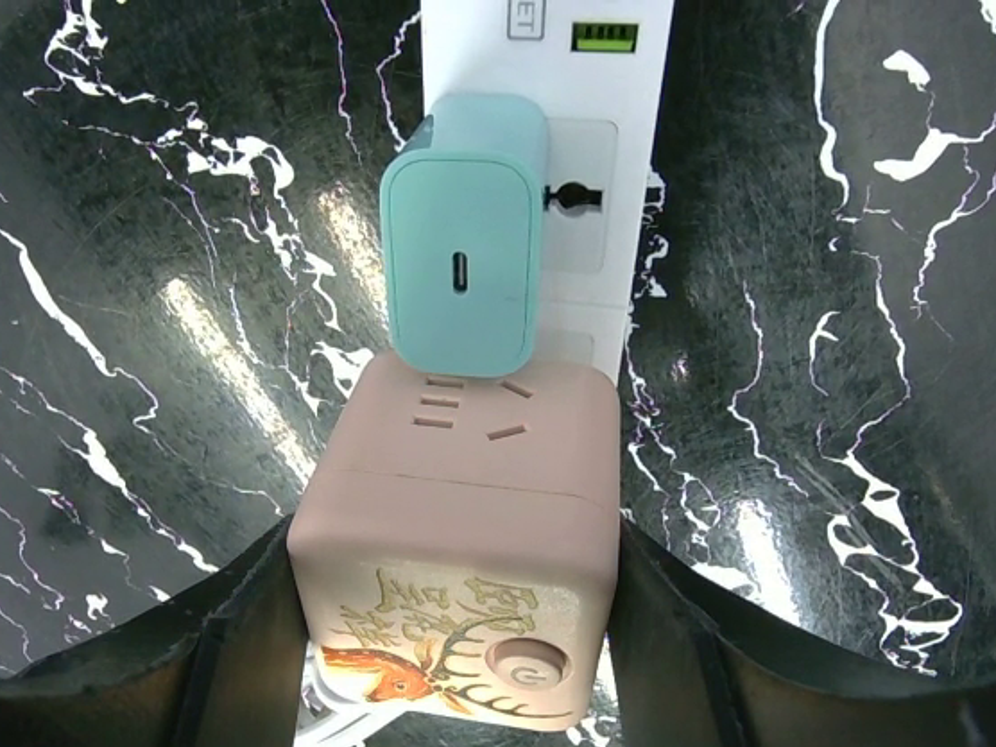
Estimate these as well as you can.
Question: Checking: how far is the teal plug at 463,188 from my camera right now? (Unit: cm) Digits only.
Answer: 11.6

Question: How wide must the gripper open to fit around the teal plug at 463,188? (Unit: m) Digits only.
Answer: 0.027

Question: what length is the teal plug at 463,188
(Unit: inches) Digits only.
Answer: 2.2

